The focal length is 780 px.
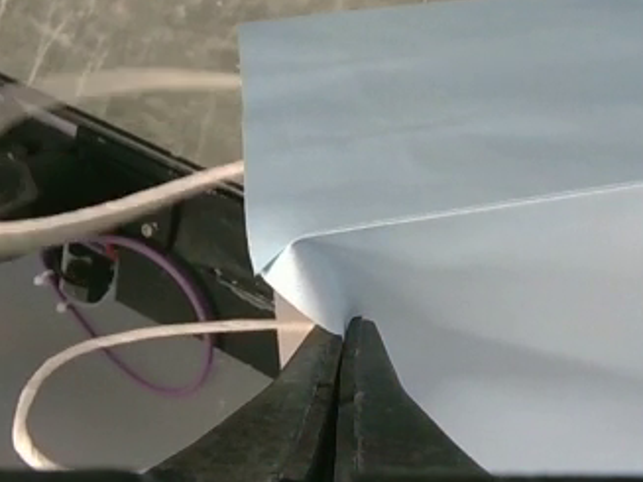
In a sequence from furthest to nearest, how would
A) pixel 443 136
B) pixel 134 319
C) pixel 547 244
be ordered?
pixel 134 319
pixel 443 136
pixel 547 244

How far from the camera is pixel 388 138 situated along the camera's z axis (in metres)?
0.19

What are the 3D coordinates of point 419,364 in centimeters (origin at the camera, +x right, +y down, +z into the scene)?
(2.0, 2.5, 15.7)

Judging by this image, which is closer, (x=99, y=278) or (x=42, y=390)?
(x=99, y=278)

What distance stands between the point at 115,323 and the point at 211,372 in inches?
4.11

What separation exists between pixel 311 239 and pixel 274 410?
53 mm

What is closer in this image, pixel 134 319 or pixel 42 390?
pixel 134 319

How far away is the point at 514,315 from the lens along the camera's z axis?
0.516 feet

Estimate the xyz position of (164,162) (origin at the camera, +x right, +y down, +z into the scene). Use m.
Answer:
(-0.119, -0.060, 0.598)

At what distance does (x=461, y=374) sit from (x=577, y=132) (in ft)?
0.21

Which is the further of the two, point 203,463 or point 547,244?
point 547,244

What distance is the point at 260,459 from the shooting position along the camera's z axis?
0.08 meters

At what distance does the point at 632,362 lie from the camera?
0.537 feet

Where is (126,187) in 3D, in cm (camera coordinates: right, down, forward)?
(-15.3, -4.2, 62.2)

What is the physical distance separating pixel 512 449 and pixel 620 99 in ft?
0.30

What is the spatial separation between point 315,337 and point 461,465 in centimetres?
5.6

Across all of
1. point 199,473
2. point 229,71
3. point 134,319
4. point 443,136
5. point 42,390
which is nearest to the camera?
point 199,473

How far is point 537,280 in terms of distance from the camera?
0.509 ft

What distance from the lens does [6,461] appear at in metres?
0.80

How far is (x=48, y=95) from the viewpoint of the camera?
651 mm

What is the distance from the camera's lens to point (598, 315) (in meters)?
0.16

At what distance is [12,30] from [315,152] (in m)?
0.56

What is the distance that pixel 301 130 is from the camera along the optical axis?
0.20 meters
